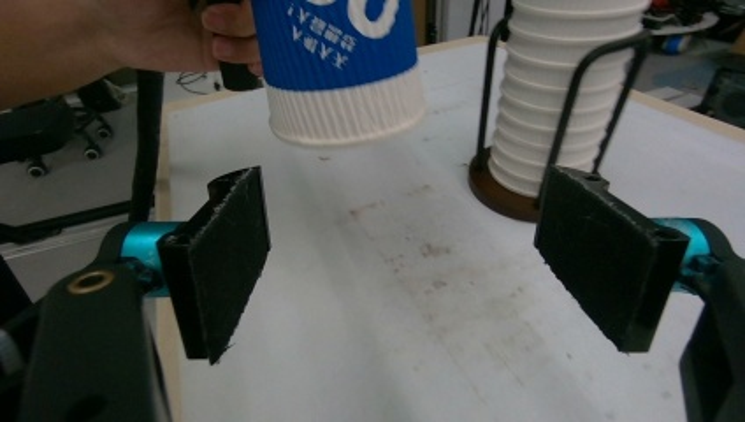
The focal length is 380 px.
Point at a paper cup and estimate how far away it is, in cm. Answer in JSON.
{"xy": [345, 92], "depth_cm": 14.5}
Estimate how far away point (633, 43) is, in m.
0.22
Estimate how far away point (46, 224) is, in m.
1.30
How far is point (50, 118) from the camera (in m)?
0.36
